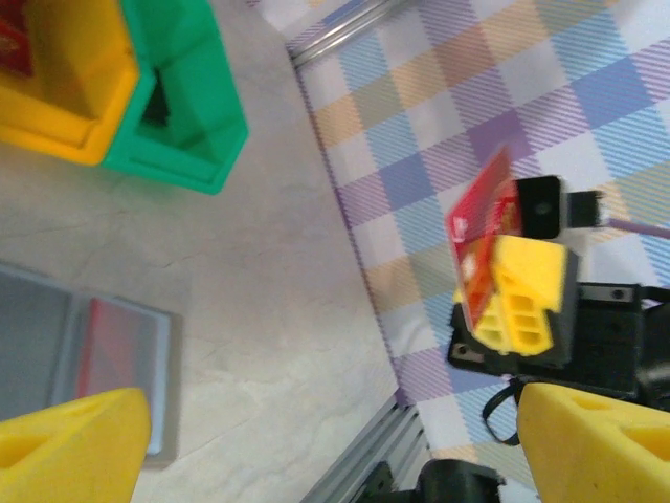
the spot at pixel (x=195, y=291)/the spot at pixel (x=16, y=93) farther from lens = The spot at pixel (x=195, y=291)
Distance (the spot at pixel (x=16, y=93), the spot at pixel (x=195, y=291)) = 18.9 centimetres
the spot at pixel (x=38, y=328)-to-spot at pixel (x=473, y=121) depth gap = 51.9 centimetres
estimated depth of the spot at pixel (x=121, y=184) = 32.3 centimetres
